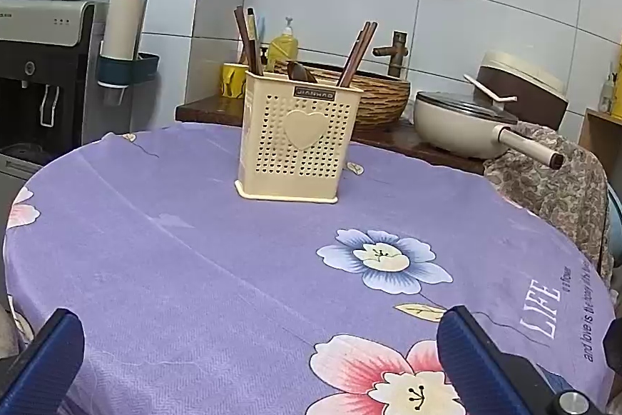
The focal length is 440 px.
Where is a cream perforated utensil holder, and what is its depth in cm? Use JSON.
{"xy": [296, 126], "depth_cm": 53.9}
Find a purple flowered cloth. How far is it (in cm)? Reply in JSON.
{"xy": [260, 368], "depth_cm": 26.8}
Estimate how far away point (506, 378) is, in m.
0.07
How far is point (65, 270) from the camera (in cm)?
34.0
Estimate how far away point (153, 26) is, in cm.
115.1
